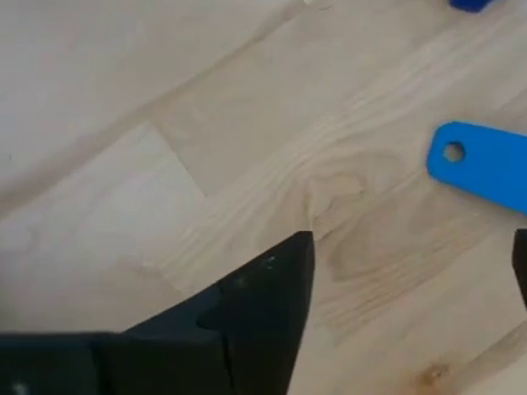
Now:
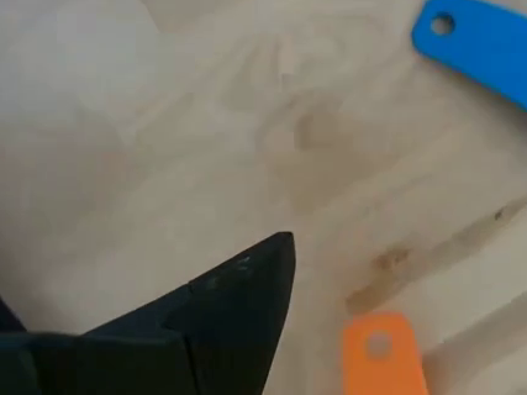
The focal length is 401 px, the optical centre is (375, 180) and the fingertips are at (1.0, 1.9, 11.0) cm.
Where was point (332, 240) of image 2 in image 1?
[374, 362]
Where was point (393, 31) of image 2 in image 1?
[408, 162]
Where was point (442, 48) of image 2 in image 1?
[456, 174]
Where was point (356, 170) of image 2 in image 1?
[389, 294]
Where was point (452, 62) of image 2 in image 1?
[467, 185]
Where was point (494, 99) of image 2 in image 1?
[511, 210]
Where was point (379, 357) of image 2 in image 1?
out of view
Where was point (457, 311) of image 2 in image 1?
out of view
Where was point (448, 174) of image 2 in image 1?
[477, 288]
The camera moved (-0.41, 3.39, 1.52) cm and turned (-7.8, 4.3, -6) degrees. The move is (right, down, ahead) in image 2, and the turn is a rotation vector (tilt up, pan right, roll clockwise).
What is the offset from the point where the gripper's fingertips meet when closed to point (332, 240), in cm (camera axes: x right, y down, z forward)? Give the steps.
In image 1: (374, 362)
Lens distortion: small
Corrected for the turn = (374, 362) rotated by (7.8, -4.3, 6) degrees = (329, 298)
Disparity in y = 298 - 240 = 58 px
Pixels from centre = 298 - 180 = 118 px
Depth = (focal length * move down - pixels from centre * move ahead) / disparity = (401 * 3.39 - 118 * 1.52) / 58 = (1359.39 - 179.36) / 58 = 1180.03 / 58 = 20.3 cm
Right of the camera = (x - centre x) * depth / focal length = (332 - 375) * 20.3 / 401 = -2.2 cm
Down from the camera = (y - centre y) * depth / focal length = (240 - 180) * 20.3 / 401 = 3.0 cm
Offset = (right, down, depth) - fingertips = (-2.2, 3.0, 20.3) - (1.0, 1.9, 11.0) = (-3.2, 1.1, 9.3) cm
If I closed now, would that point be between the fingertips? no
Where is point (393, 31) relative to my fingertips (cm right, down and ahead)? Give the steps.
In image 1: (408, 162)
Lens distortion: small
Corrected for the turn = (408, 162) rotated by (7.8, -4.3, 6) degrees = (383, 109)
Disparity in y = 109 - 31 = 78 px
Pixels from centre = 109 - 180 = -71 px
Depth = (focal length * move down - pixels from centre * move ahead) / disparity = (401 * 3.39 - (-71) * 1.52) / 78 = (1359.39 - (-107.92)) / 78 = 1467.31 / 78 = 18.8 cm
Right of the camera = (x - centre x) * depth / focal length = (393 - 375) * 18.8 / 401 = 0.8 cm
Down from the camera = (y - centre y) * depth / focal length = (31 - 180) * 18.8 / 401 = -7.0 cm
Offset = (right, down, depth) - fingertips = (0.8, -7.0, 18.8) - (1.0, 1.9, 11.0) = (-0.2, -8.9, 7.8) cm
If I closed now, would that point be between the fingertips? no
